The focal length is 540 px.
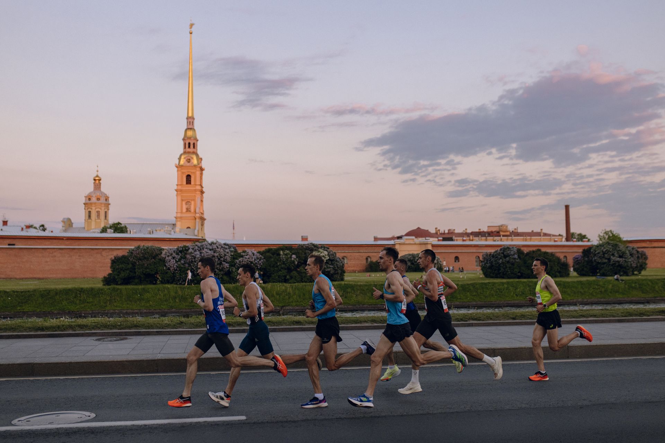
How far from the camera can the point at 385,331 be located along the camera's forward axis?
7.39 metres

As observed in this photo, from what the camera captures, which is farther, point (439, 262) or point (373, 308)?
point (439, 262)

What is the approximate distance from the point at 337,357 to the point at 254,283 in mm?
3504

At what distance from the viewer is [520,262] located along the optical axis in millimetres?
46562

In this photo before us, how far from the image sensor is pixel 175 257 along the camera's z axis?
35.8 metres

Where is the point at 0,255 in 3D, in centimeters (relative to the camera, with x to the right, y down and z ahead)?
(-2851, 293, 4641)

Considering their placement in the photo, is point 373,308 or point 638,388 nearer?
point 638,388

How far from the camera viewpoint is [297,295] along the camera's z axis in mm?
30234

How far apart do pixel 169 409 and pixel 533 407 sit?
475 cm

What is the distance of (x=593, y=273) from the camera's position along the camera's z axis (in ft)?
160

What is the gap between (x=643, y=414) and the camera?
668 centimetres

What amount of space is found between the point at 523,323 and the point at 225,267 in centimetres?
2416

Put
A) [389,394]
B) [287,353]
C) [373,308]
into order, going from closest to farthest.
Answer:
[389,394]
[287,353]
[373,308]

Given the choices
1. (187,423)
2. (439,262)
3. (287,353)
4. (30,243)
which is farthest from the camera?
(439,262)

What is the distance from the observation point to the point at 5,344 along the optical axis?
12.1 metres

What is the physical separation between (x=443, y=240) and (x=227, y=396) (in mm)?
73305

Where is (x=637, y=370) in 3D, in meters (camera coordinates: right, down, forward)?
(5.41, 2.64, 9.57)

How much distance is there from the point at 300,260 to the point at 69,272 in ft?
77.7

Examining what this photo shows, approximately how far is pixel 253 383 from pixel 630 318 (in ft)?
41.5

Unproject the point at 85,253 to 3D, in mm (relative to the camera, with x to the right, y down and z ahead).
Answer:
(-22430, 2908, 49000)

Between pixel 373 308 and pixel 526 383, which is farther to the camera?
pixel 373 308

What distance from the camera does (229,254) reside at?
36.9m

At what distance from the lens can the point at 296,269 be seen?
38.4 metres
